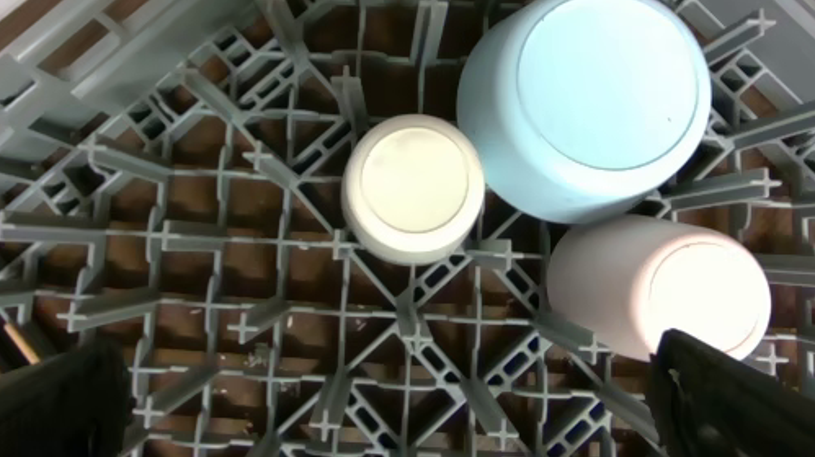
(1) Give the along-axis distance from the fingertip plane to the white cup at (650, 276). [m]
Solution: I'd say 0.113 m.
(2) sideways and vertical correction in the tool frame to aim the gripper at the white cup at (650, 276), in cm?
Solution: Shift 11.2 cm right and 5.4 cm down.
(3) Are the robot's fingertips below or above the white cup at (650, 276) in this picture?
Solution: The robot's fingertips appear below the white cup at (650, 276) in the picture.
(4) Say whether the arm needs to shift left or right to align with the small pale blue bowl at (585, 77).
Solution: Right, no doubt.
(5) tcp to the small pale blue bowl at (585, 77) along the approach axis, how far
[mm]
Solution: Approximately 160 mm.
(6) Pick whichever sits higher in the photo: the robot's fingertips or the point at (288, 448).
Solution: The robot's fingertips are higher in the photo.
